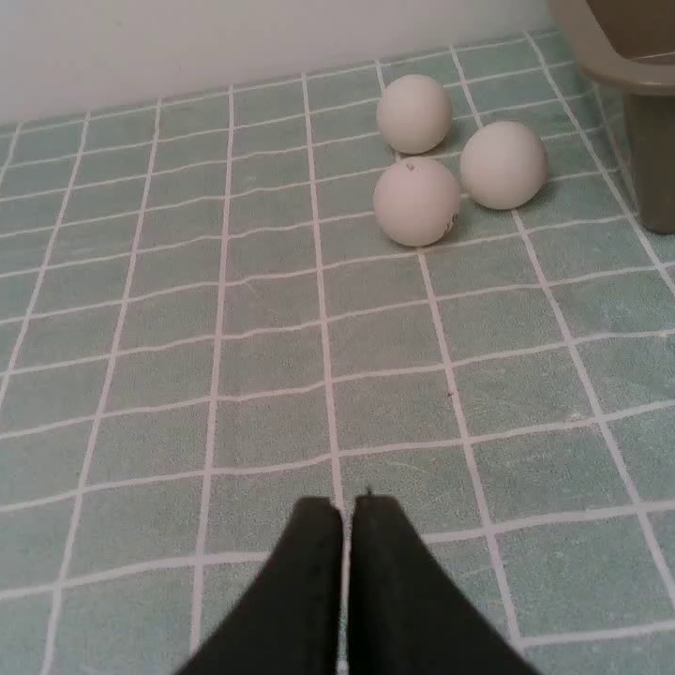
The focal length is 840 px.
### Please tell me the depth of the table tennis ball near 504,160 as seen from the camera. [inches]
15.0 in

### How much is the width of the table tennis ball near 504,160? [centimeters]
3.9 cm

